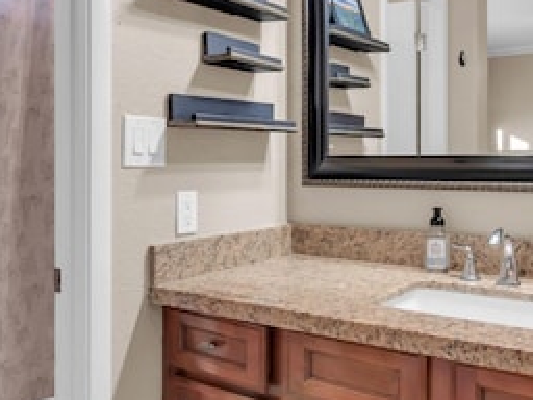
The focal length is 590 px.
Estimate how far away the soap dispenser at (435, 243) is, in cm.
170.9
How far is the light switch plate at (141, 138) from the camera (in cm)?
152.2
